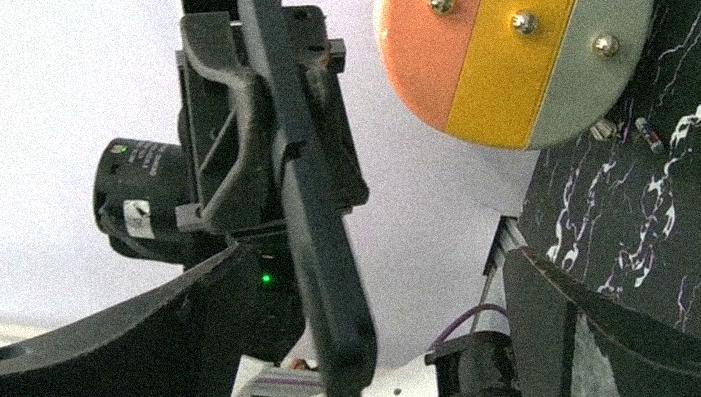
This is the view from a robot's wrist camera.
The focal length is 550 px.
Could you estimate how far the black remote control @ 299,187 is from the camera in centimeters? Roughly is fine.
14 centimeters
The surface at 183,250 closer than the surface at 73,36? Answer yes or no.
yes
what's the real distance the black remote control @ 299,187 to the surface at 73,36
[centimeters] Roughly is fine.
61 centimeters
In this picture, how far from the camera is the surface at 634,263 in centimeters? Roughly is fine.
45 centimeters
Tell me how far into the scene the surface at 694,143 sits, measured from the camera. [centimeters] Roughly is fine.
40 centimeters
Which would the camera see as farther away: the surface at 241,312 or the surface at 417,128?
the surface at 417,128
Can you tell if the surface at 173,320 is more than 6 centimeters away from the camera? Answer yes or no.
yes
